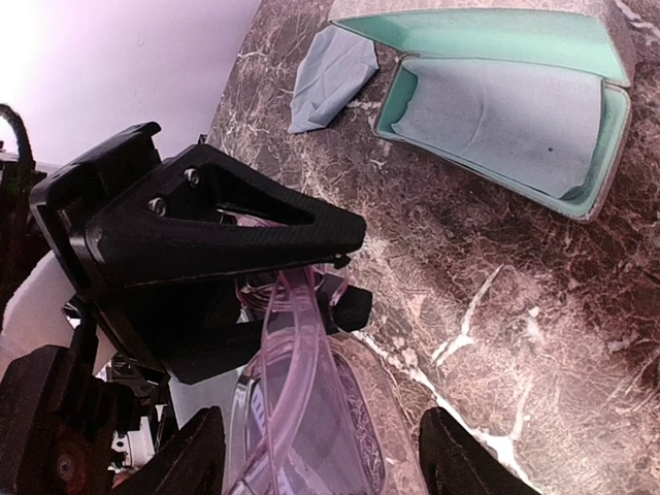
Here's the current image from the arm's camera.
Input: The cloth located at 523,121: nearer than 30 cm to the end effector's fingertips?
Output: Yes.
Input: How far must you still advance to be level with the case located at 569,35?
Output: 54 mm forward.
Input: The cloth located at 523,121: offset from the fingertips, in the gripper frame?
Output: 107 mm right, 80 mm up, 111 mm forward.
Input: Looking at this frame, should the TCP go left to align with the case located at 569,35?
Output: No.
